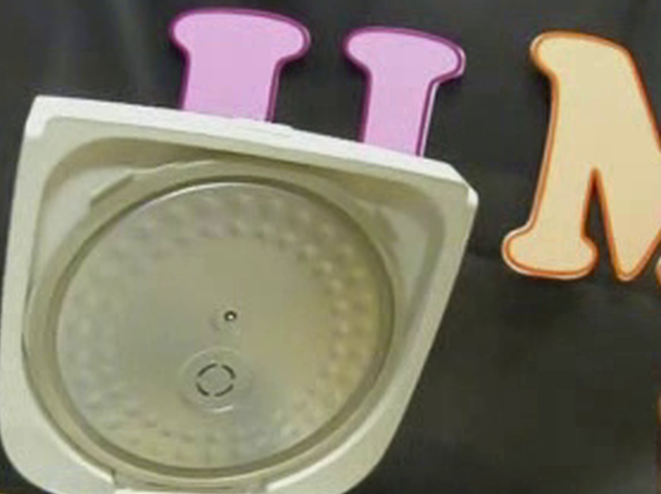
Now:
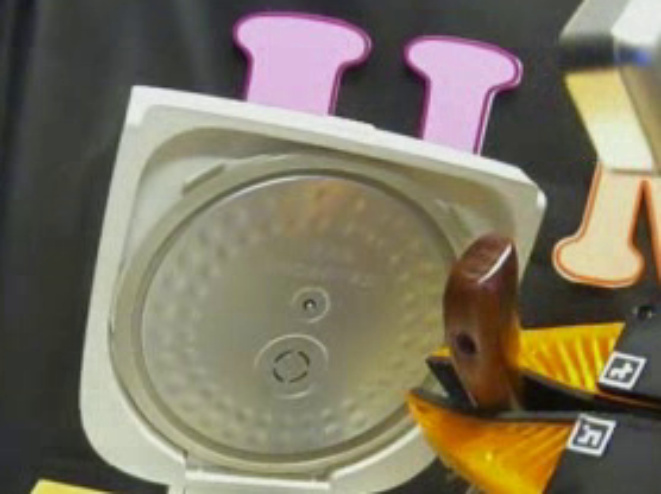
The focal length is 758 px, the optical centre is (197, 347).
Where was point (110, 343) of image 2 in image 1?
[25, 362]
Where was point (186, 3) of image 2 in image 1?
[122, 2]
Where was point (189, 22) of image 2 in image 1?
[124, 21]
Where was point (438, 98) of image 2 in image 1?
[380, 91]
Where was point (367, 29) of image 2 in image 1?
[306, 23]
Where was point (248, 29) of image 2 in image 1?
[184, 26]
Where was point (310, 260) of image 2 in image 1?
[230, 269]
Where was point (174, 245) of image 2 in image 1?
[85, 260]
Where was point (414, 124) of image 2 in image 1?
[354, 119]
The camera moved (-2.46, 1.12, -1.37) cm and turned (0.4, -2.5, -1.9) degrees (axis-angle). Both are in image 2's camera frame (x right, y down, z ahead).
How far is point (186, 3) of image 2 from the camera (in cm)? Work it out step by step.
In image 1: (122, 2)
Lens distortion: too large to triangulate
Depth ≈ 75.7 cm
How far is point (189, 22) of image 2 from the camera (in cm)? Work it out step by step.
In image 1: (124, 21)
Lens distortion: too large to triangulate
Depth ≈ 76.2 cm
